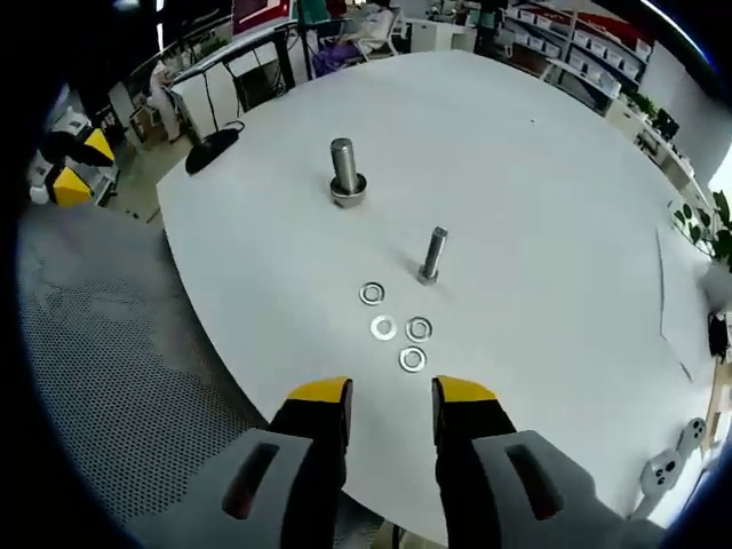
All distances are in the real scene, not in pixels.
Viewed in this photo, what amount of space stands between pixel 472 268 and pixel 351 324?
4.36 inches

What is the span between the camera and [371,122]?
0.308 metres

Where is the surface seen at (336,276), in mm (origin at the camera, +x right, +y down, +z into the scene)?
(-37, 2, 197)

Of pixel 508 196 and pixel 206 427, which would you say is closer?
pixel 206 427

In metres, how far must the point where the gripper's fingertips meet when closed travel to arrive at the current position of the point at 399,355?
0.039

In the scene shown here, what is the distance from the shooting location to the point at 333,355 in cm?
16.8

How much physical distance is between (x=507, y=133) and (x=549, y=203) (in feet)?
0.516

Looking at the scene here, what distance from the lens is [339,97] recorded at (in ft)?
1.199

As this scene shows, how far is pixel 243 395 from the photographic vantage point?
0.507 feet

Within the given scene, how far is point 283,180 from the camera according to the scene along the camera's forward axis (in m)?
0.255

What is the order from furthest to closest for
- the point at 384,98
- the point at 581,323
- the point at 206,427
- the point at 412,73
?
1. the point at 412,73
2. the point at 384,98
3. the point at 581,323
4. the point at 206,427

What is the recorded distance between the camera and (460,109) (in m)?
0.336

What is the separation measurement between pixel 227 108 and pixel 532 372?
7.421 feet

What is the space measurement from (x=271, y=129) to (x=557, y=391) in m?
0.507

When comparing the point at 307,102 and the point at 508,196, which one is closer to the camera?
the point at 508,196

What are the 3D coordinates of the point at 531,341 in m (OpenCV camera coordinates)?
(0.122, 0.056, 0.165)

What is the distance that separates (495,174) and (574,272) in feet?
0.484

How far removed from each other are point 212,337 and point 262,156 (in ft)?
0.829

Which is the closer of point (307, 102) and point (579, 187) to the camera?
point (579, 187)

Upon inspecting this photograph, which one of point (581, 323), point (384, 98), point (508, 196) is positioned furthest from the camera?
point (384, 98)

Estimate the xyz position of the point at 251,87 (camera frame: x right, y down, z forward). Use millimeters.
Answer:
(-1379, -1962, 1693)

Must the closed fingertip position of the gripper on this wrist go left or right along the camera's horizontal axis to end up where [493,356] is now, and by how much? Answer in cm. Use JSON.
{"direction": "right", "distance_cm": 7.4}

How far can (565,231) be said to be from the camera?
215mm

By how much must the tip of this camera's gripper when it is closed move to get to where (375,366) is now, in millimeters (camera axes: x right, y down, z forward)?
(-16, 11, 36)

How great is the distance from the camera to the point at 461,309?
181 millimetres

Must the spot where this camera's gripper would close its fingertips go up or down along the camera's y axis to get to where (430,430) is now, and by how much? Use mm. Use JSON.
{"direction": "down", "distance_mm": 55}

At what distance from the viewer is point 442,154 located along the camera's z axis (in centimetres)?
26.7
